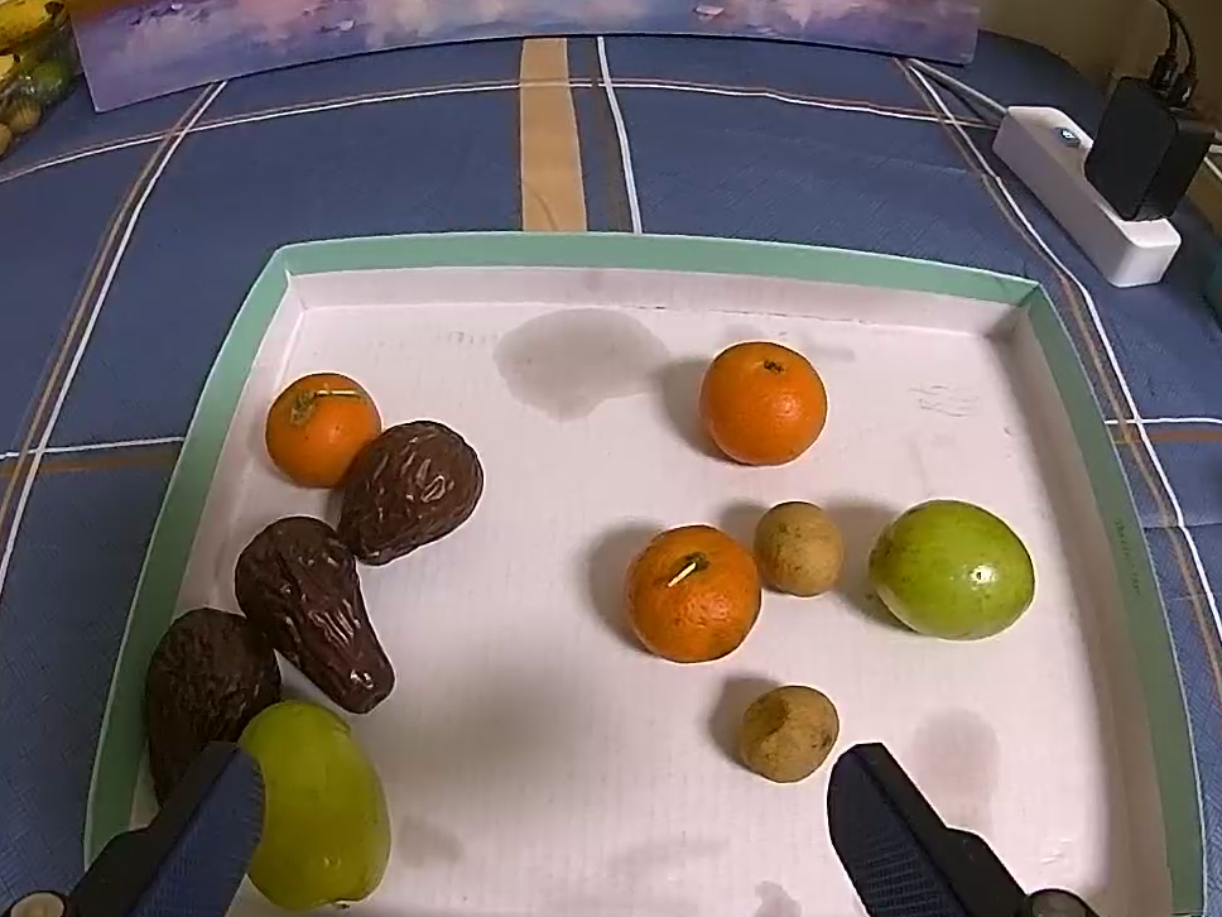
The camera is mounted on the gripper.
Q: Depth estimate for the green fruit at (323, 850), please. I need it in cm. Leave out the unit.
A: 15.7
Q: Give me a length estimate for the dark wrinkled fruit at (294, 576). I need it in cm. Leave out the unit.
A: 5.5
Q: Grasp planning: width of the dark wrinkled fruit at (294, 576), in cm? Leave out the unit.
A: 2.8
